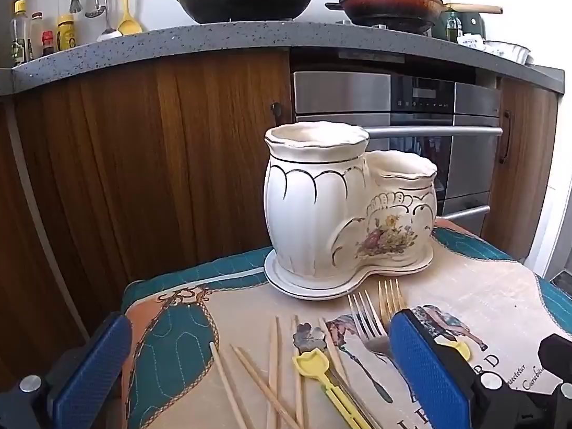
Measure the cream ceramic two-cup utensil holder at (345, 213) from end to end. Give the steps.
Physical size ~ 14.7 cm
Edge pixels: (351, 124), (351, 293)
Apparent size = 293 - 124 = 169 px
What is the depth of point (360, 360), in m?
0.23
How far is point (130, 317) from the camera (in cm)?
29.0
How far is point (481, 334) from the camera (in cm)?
22.3
